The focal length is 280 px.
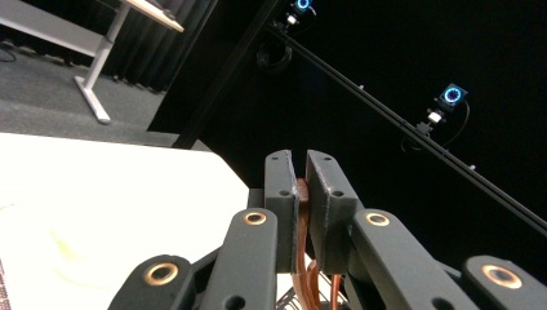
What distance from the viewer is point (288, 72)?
1559mm

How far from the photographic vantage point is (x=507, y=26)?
104.6cm

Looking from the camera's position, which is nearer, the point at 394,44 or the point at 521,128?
the point at 521,128

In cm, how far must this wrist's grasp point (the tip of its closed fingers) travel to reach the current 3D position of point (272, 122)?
151.4

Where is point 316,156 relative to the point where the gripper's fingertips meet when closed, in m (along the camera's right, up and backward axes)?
(0.007, 0.007, 0.007)

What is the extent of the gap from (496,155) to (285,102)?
3.209ft

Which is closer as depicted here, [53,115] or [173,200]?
[173,200]

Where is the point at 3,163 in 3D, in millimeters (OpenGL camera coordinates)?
(-314, -9, -323)

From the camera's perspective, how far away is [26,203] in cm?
28.1

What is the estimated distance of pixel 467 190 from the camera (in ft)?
3.649

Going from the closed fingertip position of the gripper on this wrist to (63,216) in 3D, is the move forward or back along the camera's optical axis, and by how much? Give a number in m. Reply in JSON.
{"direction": "forward", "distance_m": 0.201}

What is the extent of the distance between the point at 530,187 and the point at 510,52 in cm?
50.7

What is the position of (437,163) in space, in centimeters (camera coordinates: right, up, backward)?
(69.0, -3.4, -116.9)

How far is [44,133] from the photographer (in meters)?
1.359

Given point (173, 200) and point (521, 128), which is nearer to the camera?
point (173, 200)

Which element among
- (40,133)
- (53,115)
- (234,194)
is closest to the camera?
(234,194)

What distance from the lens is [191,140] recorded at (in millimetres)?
1789

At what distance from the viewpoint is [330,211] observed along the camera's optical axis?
7.6cm

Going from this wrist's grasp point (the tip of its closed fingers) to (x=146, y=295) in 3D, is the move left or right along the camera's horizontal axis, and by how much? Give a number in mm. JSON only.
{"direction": "left", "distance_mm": 31}

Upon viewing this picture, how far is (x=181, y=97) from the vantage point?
1.610 meters

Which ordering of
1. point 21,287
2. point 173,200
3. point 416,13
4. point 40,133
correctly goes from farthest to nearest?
point 40,133
point 416,13
point 173,200
point 21,287

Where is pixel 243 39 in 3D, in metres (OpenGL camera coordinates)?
(-0.171, 0.654, -1.580)

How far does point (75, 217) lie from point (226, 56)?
4.675 feet

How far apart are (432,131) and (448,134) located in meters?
0.059

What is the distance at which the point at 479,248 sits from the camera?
3.595ft

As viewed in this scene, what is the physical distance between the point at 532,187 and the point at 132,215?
50.81 inches

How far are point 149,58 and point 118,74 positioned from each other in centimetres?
28.2
